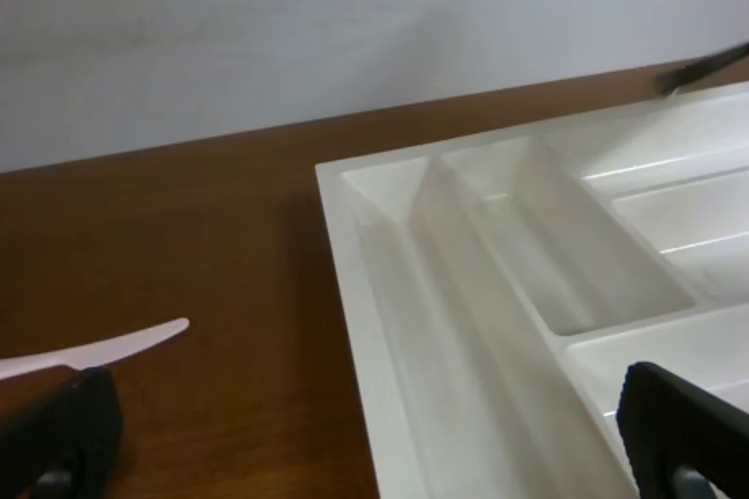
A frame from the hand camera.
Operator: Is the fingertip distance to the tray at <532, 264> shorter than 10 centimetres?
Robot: no
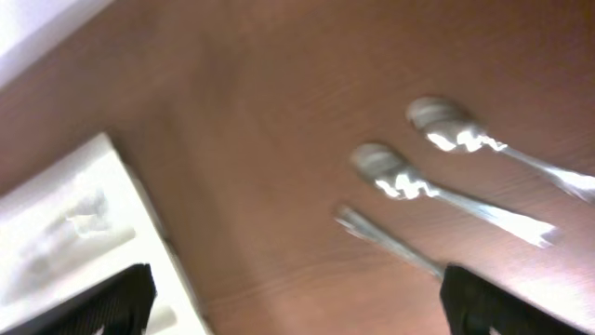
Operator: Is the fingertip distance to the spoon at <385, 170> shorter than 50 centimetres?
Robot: yes
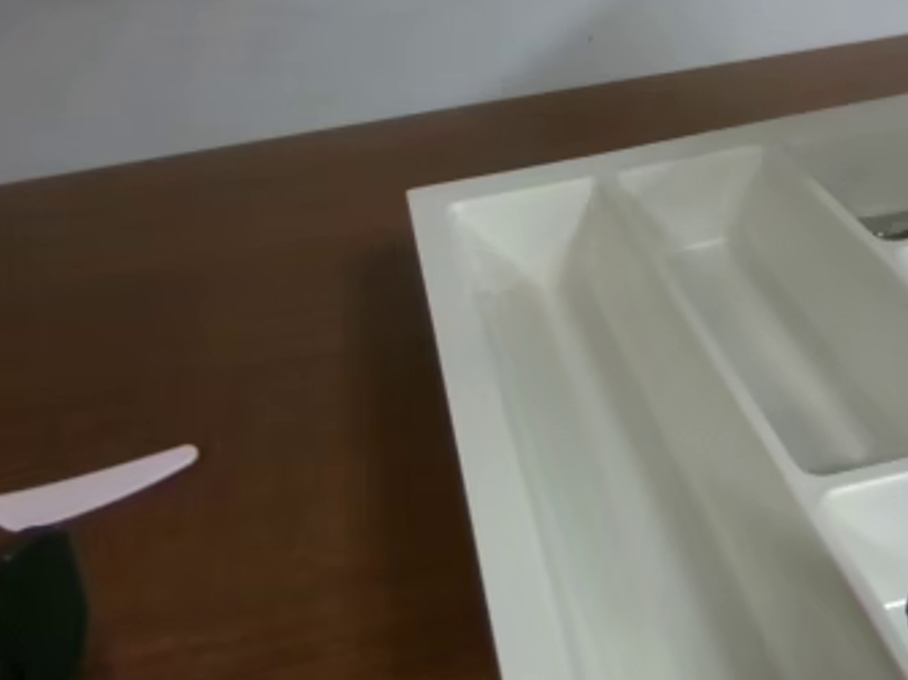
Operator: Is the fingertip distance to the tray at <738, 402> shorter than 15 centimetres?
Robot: no
